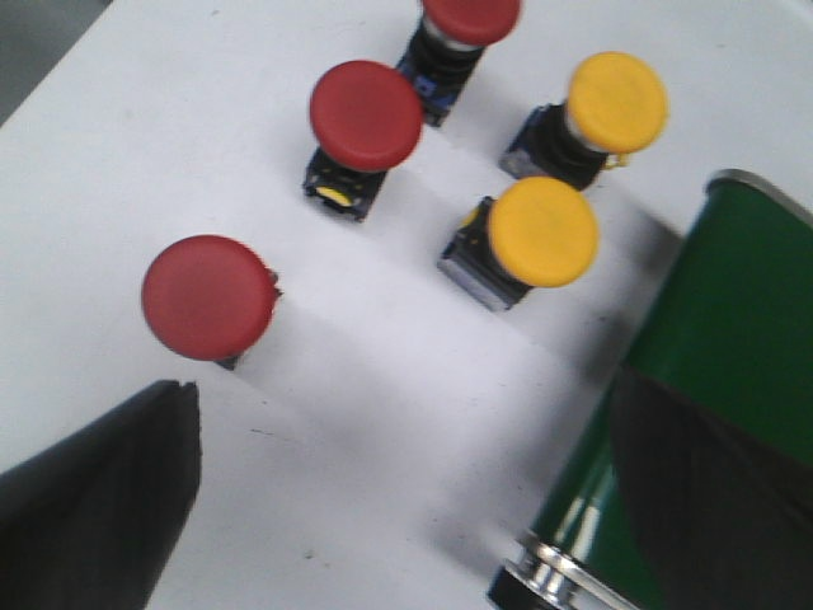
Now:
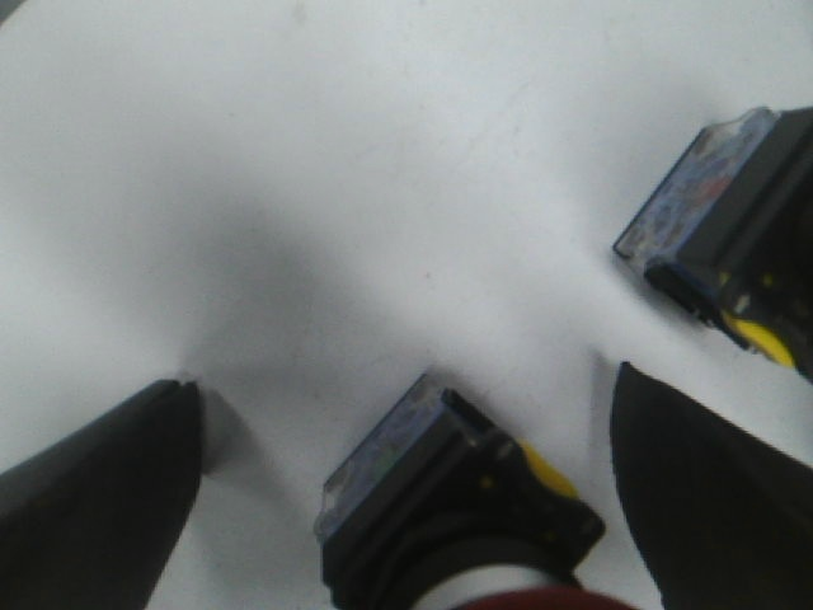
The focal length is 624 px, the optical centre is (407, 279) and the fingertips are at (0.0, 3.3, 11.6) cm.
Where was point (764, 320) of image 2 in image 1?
[325, 184]
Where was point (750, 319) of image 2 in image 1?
[320, 185]
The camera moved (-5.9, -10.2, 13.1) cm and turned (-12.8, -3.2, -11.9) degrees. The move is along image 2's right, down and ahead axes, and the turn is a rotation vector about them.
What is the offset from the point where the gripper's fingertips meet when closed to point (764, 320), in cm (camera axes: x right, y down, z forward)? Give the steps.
In image 1: (325, 184)
Lens distortion: small
Without the rotation = (325, 184) rotated by (12.8, 3.2, 11.9) degrees = (394, 23)
Shift in x = 394 - 764 = -370 px
Pixels from centre = 394 - 407 = -13 px
Depth = (focal length × move right - pixels from centre × move ahead) / shift = (624 × (-5.9) - (-13) × 13.1) / (-370) = (-3681.6 - (-170.3)) / (-370) = -3511.3 / (-370) = 9.5 cm
Right of the camera = (x - centre x) × depth / focal length = (764 - 407) × 9.5 / 624 = 5.4 cm
Down from the camera = (y - centre y) × depth / focal length = (320 - 279) × 9.5 / 624 = 0.6 cm
From the fingertips = (right, down, depth) - fingertips = (5.4, 0.6, 9.5) - (0.0, 3.3, 11.6) = (5.4, -2.7, -2.1) cm
Would closing now pinch that exact spot? no
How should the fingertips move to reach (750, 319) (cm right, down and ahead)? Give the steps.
In image 1: (320, 185)
Lens distortion: small
Without the rotation = (320, 185) rotated by (12.8, 3.2, 11.9) degrees = (388, 23)
Shift in x = 388 - 750 = -362 px
Pixels from centre = 388 - 407 = -19 px
Depth = (focal length × move right - pixels from centre × move ahead) / shift = (624 × (-5.9) - (-19) × 13.1) / (-362) = (-3681.6 - (-248.9)) / (-362) = -3432.7 / (-362) = 9.5 cm
Right of the camera = (x - centre x) × depth / focal length = (750 - 407) × 9.5 / 624 = 5.2 cm
Down from the camera = (y - centre y) × depth / focal length = (319 - 279) × 9.5 / 624 = 0.6 cm
From the fingertips = (right, down, depth) - fingertips = (5.2, 0.6, 9.5) - (0.0, 3.3, 11.6) = (5.2, -2.7, -2.1) cm
Would closing now pinch that exact spot? no
